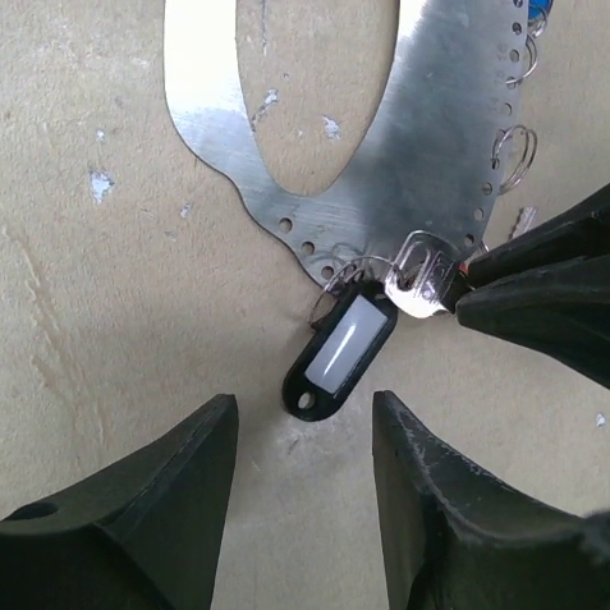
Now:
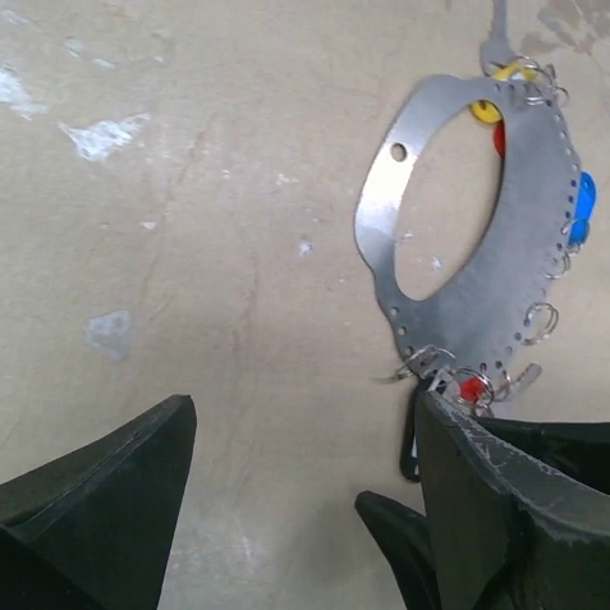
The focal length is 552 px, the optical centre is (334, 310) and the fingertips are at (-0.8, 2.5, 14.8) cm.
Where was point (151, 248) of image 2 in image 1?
out of view
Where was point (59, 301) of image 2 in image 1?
out of view
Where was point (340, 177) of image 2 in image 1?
[117, 44]
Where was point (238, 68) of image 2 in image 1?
out of view
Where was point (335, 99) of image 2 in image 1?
out of view
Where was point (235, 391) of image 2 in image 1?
[77, 441]
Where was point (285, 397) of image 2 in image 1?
[160, 414]
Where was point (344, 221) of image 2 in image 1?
[152, 117]
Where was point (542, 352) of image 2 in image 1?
[528, 192]
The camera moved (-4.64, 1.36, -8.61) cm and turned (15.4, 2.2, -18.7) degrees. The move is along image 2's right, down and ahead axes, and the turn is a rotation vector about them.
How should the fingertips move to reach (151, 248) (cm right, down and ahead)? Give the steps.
Match in image 1: out of view, so can't triangulate
Depth by eye: about 20.1 cm
Right of the camera = (x - centre x) * depth / focal length = (151 - 334) * 20.1 / 552 = -6.7 cm
Down from the camera = (y - centre y) * depth / focal length = (248 - 310) * 20.1 / 552 = -2.3 cm
From the fingertips = (right, down, depth) - fingertips = (-6.7, -2.3, 20.1) - (-0.8, 2.5, 14.8) = (-5.9, -4.8, 5.3) cm
Between the fingers? no
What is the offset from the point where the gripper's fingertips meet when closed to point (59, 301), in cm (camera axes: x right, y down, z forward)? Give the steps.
Match in image 1: out of view, so can't triangulate
Depth by eye: about 18.5 cm
Right of the camera = (x - centre x) * depth / focal length = (59 - 334) * 18.5 / 552 = -9.2 cm
Down from the camera = (y - centre y) * depth / focal length = (301 - 310) * 18.5 / 552 = -0.3 cm
From the fingertips = (right, down, depth) - fingertips = (-9.2, -0.3, 18.5) - (-0.8, 2.5, 14.8) = (-8.4, -2.8, 3.7) cm
Between the fingers? no
